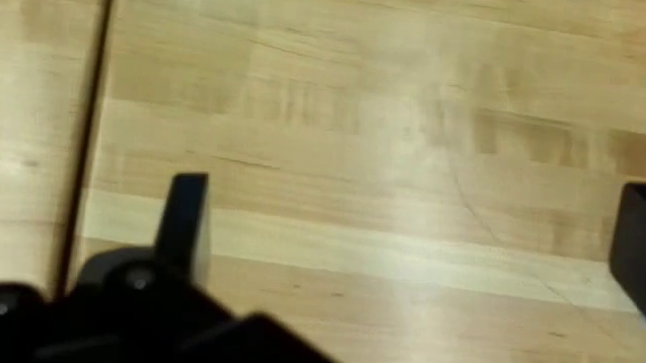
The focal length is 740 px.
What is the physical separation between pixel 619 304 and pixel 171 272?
0.392 m

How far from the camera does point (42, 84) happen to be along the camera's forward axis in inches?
15.99

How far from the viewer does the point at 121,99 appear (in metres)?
0.414

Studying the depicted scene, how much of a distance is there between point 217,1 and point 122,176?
0.115 m

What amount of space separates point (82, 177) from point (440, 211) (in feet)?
0.675

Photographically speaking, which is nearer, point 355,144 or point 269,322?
point 269,322

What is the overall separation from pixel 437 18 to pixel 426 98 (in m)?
0.048

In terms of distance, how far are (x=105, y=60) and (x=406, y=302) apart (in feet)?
0.723

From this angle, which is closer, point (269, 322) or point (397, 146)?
point (269, 322)

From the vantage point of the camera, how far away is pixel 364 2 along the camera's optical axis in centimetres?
43.2

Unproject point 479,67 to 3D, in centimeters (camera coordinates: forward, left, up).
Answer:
(44.0, -9.2, 6.8)

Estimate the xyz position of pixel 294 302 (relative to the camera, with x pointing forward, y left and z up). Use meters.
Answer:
(0.426, 0.017, -0.068)

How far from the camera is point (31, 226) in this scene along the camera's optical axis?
0.407 meters

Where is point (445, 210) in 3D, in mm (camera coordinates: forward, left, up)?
(438, -71, -16)

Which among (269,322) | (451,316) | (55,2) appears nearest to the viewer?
(269,322)

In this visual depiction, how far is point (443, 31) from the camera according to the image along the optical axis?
43.7 cm

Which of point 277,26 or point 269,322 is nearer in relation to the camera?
point 269,322

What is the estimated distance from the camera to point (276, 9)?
1.397 feet

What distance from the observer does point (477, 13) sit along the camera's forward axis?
1.441ft

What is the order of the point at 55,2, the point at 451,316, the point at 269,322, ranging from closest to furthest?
the point at 269,322
the point at 55,2
the point at 451,316

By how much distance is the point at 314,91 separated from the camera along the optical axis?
0.428 m

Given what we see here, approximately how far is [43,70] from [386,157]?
20.2cm

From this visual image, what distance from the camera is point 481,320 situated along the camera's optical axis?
0.440m
